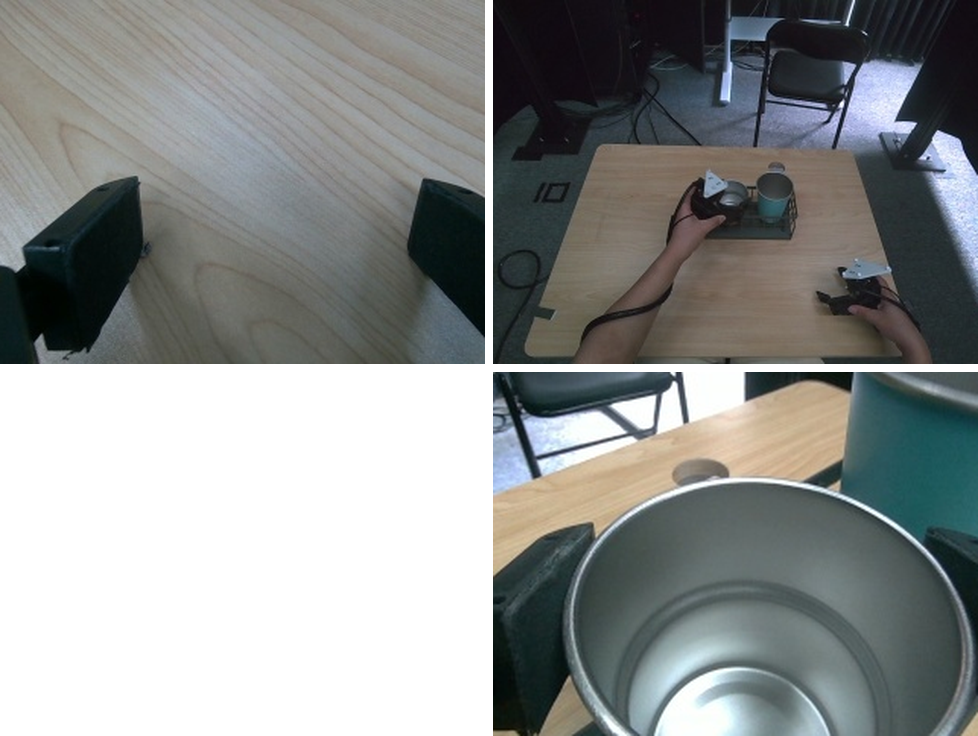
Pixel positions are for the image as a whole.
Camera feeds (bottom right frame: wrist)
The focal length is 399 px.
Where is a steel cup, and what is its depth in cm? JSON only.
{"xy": [772, 618], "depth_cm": 11.4}
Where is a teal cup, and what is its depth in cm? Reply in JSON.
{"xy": [973, 433], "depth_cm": 9.3}
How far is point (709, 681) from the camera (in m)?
0.12
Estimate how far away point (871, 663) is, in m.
0.10
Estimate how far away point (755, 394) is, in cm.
150.3
